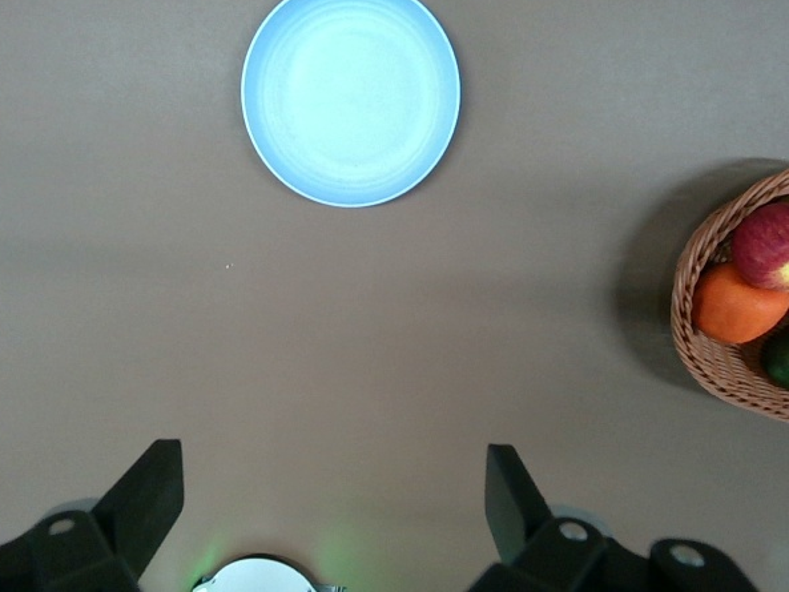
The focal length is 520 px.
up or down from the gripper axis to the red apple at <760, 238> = up
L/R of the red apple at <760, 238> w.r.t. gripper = right
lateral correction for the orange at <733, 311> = 335 mm right
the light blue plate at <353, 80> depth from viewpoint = 479 mm
